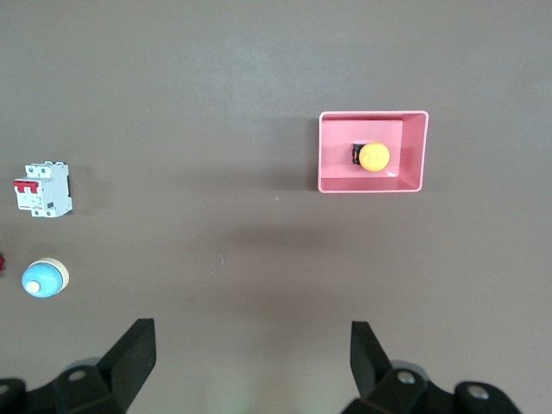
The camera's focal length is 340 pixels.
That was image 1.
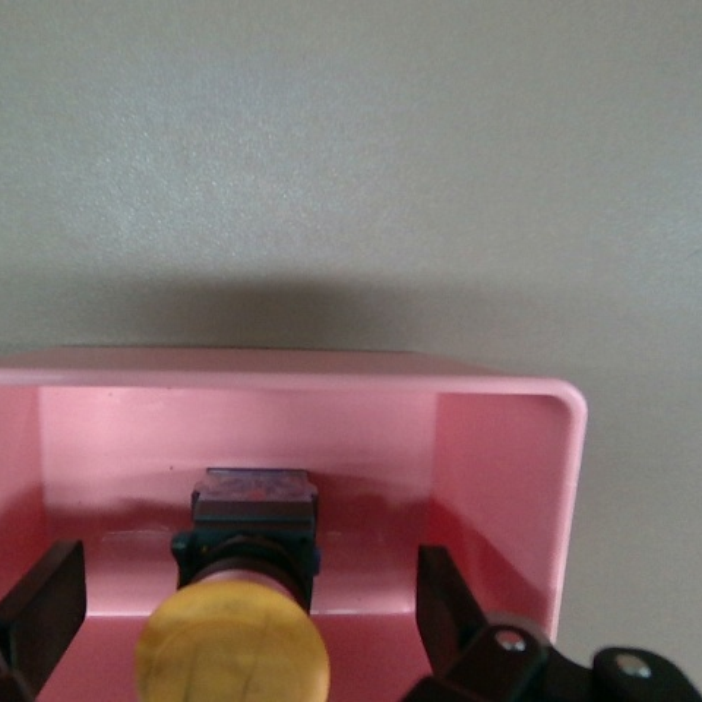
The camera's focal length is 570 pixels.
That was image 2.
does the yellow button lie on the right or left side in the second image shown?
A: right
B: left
B
